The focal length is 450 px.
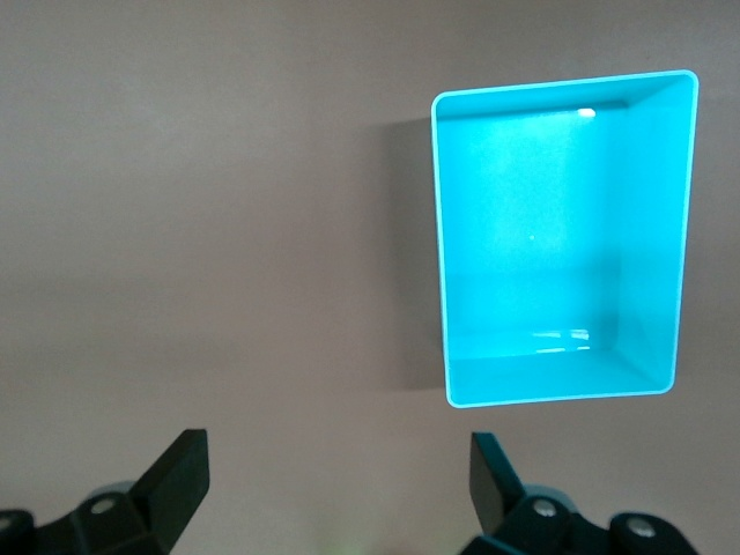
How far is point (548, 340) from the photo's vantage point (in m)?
0.565

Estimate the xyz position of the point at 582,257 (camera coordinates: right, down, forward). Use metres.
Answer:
(0.254, -0.027, 0.540)

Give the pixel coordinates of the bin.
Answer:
[442, 232]

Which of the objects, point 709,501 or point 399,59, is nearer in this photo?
point 399,59

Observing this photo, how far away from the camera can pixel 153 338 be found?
0.579 meters

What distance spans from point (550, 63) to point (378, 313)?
1.146 feet

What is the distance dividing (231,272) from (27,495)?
462 mm

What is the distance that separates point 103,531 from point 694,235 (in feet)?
2.068

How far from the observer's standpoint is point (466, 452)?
607 millimetres

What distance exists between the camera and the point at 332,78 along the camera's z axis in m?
0.502

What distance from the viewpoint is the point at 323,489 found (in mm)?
627

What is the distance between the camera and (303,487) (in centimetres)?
62.7

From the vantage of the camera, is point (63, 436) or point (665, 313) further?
point (63, 436)

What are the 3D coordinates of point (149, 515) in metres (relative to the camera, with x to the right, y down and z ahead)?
(-0.057, 0.060, 0.113)

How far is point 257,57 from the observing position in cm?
49.8

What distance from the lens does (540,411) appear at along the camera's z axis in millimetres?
590

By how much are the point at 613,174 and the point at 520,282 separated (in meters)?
0.163

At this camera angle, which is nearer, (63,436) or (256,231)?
(256,231)
